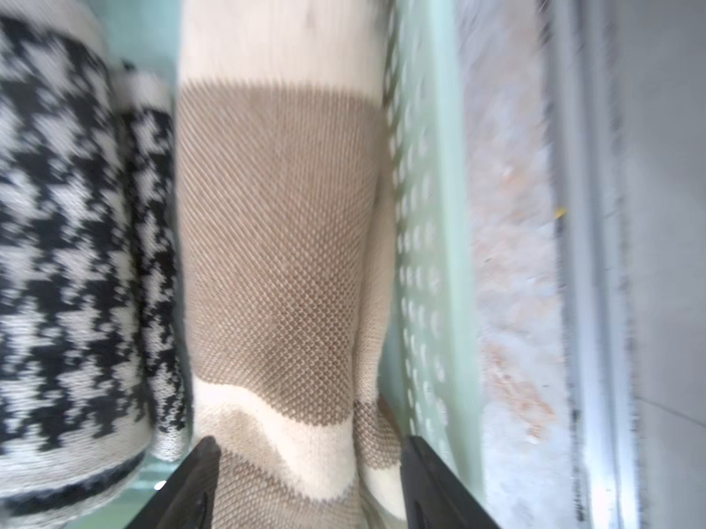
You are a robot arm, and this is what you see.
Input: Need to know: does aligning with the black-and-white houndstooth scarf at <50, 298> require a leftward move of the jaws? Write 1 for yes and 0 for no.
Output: 1
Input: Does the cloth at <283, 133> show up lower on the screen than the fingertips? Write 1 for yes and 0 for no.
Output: 0
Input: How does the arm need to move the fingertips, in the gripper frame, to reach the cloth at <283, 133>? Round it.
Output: 0.01 m left, 0.08 m up, 0.06 m forward
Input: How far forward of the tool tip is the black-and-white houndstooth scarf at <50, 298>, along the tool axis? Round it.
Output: 0.05 m
